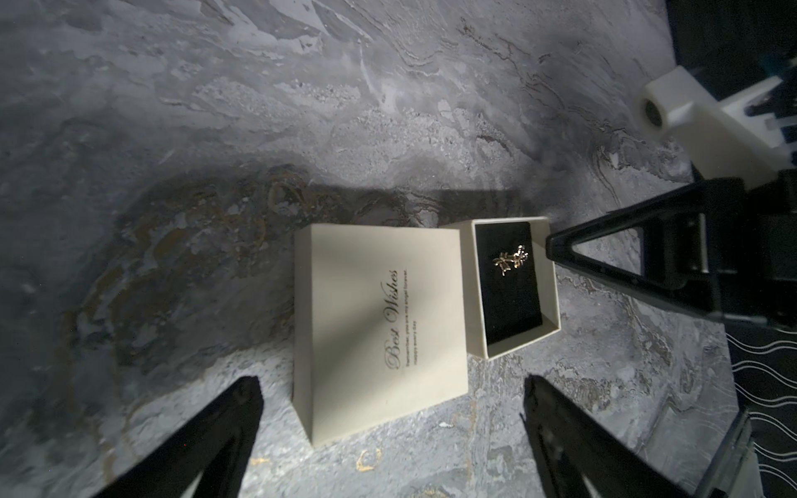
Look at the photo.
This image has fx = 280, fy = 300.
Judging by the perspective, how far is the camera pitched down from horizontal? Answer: 59 deg
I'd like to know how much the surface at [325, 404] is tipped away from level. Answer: 1 deg
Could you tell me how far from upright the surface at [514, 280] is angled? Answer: 87 deg
